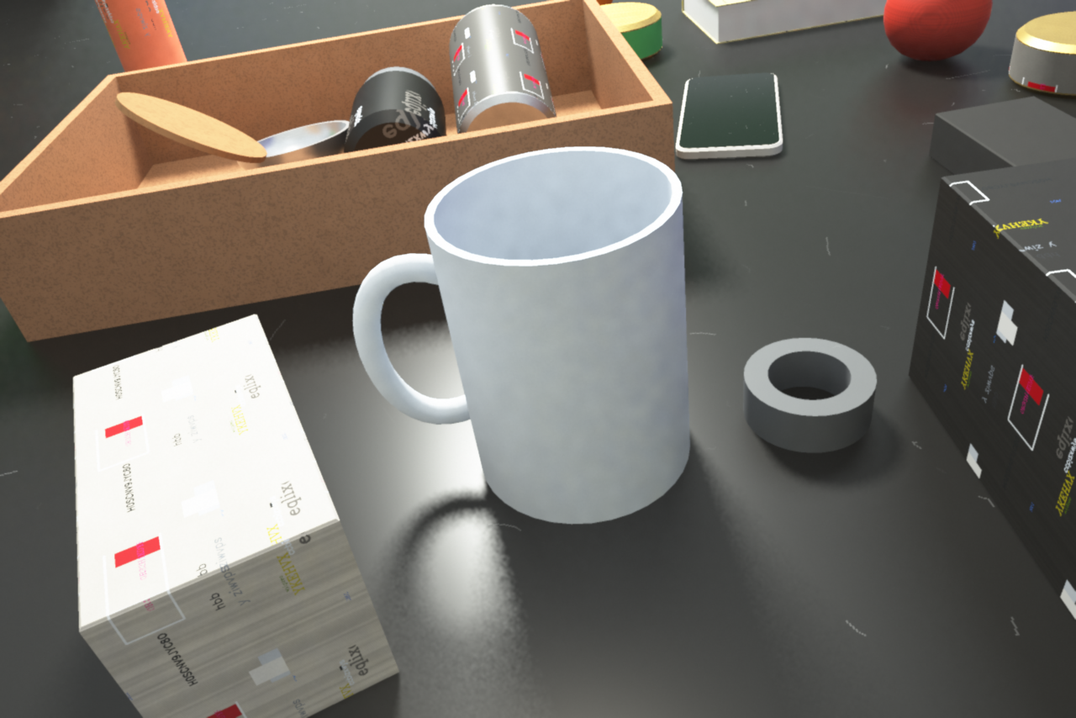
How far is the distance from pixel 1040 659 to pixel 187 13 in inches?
49.70

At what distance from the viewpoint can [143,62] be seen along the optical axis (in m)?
0.724

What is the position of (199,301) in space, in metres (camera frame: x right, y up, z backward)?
(-0.193, 0.033, -0.476)

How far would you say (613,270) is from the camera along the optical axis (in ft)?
0.826

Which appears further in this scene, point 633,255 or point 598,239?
point 598,239

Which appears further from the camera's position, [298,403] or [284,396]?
[298,403]

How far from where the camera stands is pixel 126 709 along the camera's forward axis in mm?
274

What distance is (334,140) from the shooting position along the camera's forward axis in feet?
1.825

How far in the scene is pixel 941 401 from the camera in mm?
326

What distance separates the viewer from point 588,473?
297mm

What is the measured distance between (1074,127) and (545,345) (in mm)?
375

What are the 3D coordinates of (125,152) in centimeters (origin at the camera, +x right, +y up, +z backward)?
(-31.3, 15.7, -63.3)

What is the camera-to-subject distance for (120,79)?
640mm

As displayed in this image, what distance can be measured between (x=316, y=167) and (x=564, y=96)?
303 mm

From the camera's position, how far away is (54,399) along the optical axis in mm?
427

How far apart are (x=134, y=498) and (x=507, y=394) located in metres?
0.119

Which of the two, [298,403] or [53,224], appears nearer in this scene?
[298,403]
